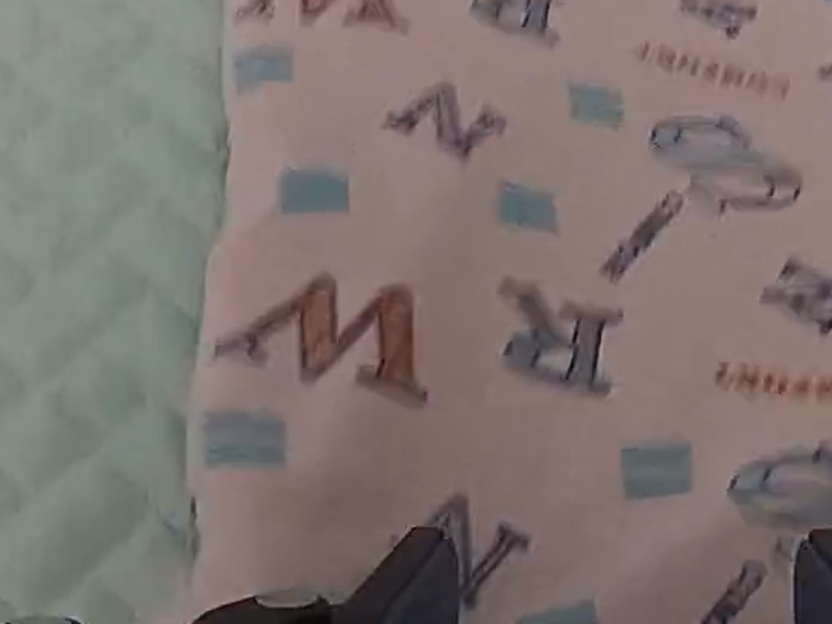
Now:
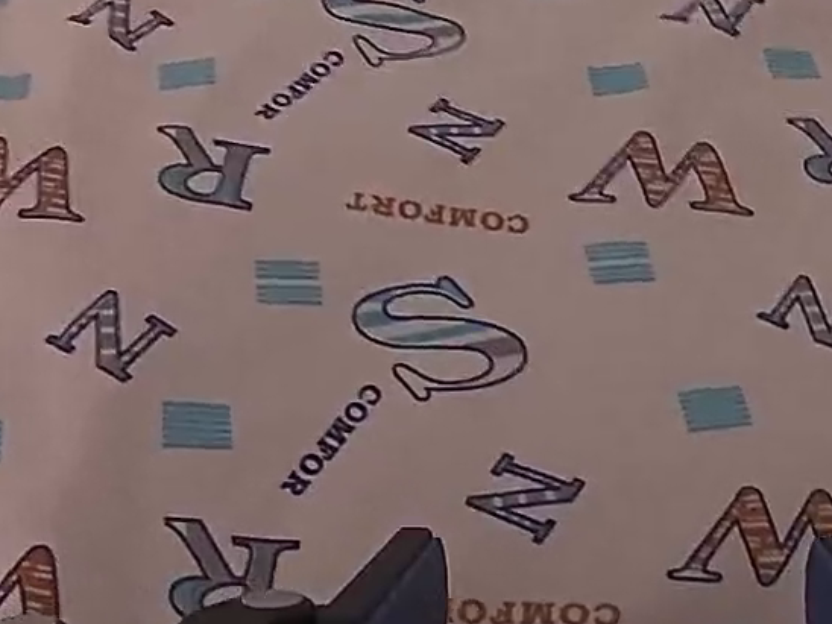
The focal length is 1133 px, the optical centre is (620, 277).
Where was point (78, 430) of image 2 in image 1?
[420, 197]
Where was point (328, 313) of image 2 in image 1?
[631, 133]
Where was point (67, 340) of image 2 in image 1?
[408, 118]
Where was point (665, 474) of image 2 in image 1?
out of view
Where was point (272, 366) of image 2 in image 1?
[587, 166]
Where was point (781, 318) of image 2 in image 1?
out of view
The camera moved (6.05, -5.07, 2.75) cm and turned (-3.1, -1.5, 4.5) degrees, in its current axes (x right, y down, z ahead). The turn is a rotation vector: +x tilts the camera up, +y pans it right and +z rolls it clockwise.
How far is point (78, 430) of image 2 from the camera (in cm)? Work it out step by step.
Same point in image 1: (420, 197)
Lens distortion: too large to triangulate
Estimated depth: about 18.4 cm
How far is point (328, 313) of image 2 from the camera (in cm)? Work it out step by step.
Same point in image 1: (631, 133)
Lens distortion: small
Corrected for the turn = (631, 133) rotated by (3.1, 1.5, -4.5) degrees = (647, 69)
Parallax in x = 647 - 328 = 319 px
Pixels from centre = 647 - 620 = 27 px
Depth = (focal length * move right - pixels from centre * move ahead) / parallax = (1133 * 6.05 - 27 * 2.75) / 319 = (6854.65 - 74.25) / 319 = 6780.4 / 319 = 21.3 cm
